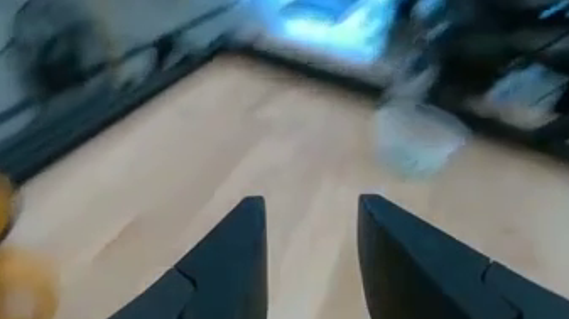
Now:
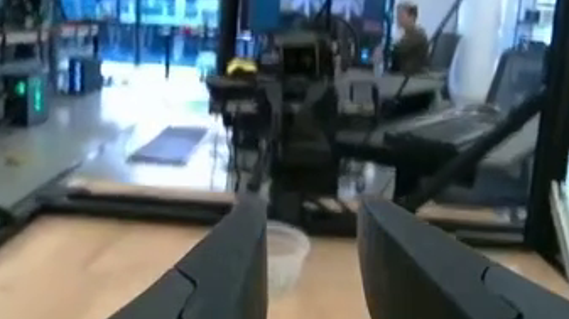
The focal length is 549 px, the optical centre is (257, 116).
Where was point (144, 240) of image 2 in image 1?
[304, 100]
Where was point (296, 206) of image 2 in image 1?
[451, 102]
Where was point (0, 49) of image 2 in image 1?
out of view
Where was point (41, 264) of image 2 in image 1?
[215, 101]
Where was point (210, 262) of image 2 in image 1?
on the gripper
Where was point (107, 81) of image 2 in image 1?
out of view
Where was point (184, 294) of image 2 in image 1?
on the gripper
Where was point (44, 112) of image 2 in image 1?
out of view
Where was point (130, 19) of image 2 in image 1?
out of view
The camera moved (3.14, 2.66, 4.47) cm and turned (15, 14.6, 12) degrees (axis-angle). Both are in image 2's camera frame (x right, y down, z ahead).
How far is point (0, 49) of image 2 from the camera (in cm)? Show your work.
Match in image 1: out of view, so can't triangulate
Depth ≈ 435.9 cm
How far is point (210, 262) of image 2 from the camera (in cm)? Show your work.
Match in image 1: it moves with the camera, so can't triangulate
Depth ≈ 7.5 cm
